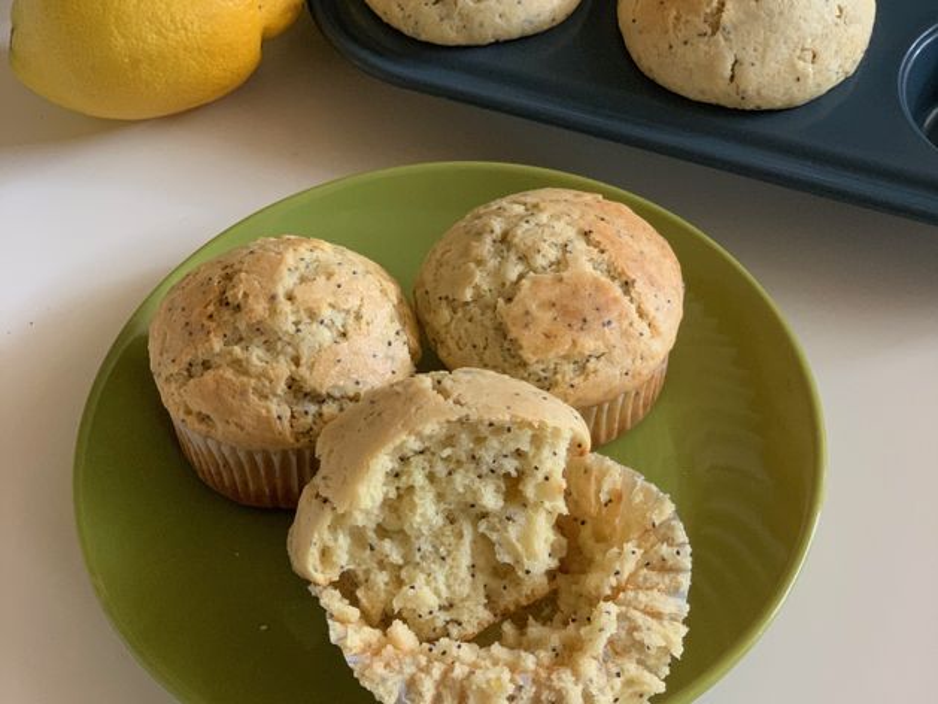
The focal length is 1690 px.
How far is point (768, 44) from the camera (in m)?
0.522
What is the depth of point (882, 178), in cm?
51.5
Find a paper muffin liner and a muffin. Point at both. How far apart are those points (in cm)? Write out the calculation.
Paper muffin liner: pixel (249, 470), depth ~ 45.6 cm
Muffin: pixel (440, 500), depth ~ 42.5 cm
Gap in the image plane ~ 5.2 cm
Depth gap = 45.6 - 42.5 = 3.1 cm
Straight-line distance = sqrt(gap in the image plane**2 + depth gap**2) = sqrt(5.2**2 + 3.1**2) = 6.1 cm
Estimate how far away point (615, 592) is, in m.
0.411
